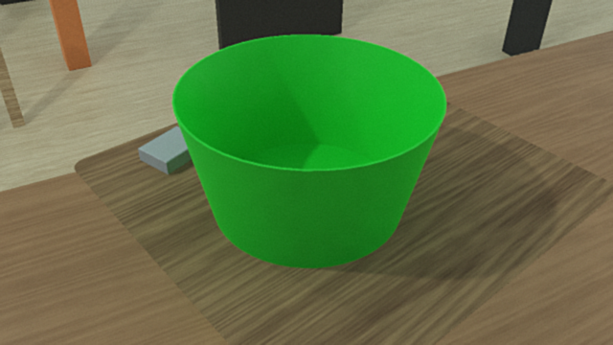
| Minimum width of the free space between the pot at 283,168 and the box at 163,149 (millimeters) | 43 |
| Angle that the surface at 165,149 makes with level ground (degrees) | 0 |
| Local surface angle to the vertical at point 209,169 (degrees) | 12 |
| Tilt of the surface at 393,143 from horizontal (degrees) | 79 |
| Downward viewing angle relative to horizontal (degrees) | 37 |
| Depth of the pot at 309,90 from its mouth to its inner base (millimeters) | 114 |
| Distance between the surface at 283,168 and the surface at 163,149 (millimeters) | 239 |
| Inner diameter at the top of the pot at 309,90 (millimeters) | 224 |
